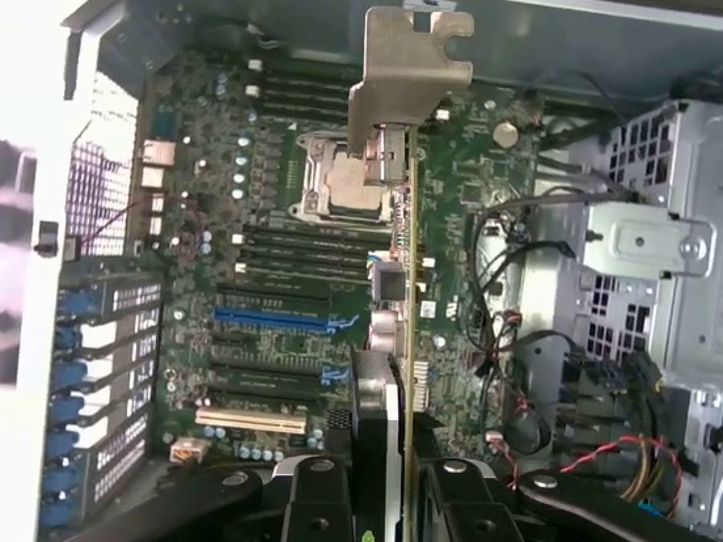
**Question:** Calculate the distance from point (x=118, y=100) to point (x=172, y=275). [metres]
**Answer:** Looks like 0.139 meters.

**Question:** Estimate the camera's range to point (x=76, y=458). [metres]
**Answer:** Looks like 0.303 meters.

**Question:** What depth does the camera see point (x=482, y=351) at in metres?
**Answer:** That's 0.418 meters.

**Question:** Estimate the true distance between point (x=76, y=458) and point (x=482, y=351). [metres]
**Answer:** roughly 0.295 meters

